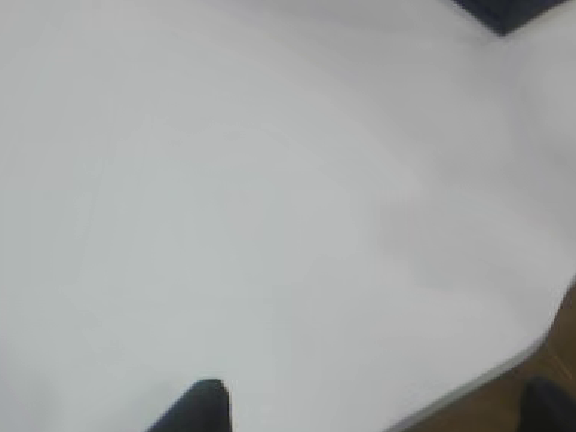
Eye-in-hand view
Question: Where along the depth axis is point (250, 345), counting from the camera, in millimetres?
Answer: 382 mm

Question: Say the depth of point (34, 64). (Unit: millimetres)
Answer: 524 mm

Question: Can you tell how far point (98, 229) is from the camera, in millimetres?
Answer: 438 mm

Question: Is point (262, 138) at less than 600 mm from the camera? Return a boolean.
Answer: true

Question: Point (383, 43) or point (168, 318), farther from camera?
Answer: point (383, 43)

Question: What distance is point (132, 152) from the camera at, in millimetres?
Answer: 468 mm

Question: need distance point (383, 43) to point (168, 318)
(Unit: millimetres)
Answer: 233 mm

Question: Any idea how far point (132, 152) is from point (250, 345), in millimetres?
Answer: 157 mm

